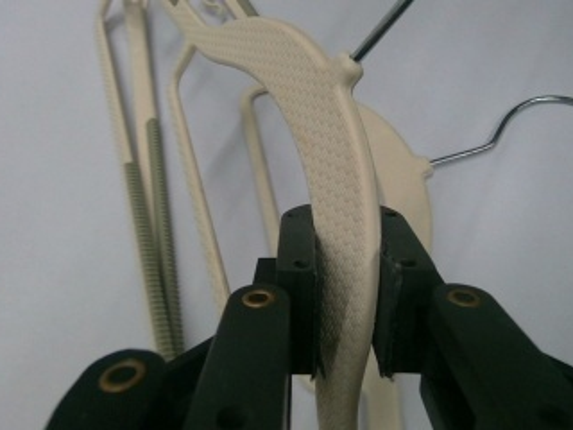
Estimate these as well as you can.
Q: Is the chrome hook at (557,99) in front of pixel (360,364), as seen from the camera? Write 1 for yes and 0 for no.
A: 0
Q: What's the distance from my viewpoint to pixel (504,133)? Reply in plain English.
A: It's about 16cm away.
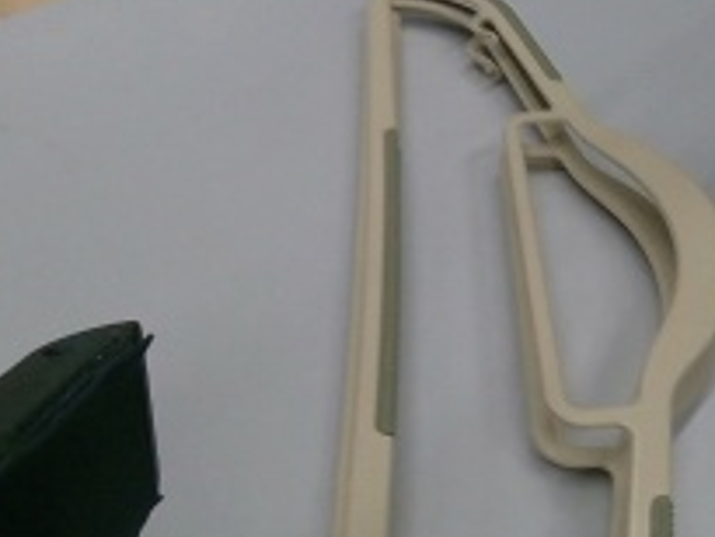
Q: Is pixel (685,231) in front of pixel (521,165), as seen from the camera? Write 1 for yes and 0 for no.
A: 1
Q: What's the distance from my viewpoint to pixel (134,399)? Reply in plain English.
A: It's about 9cm away.
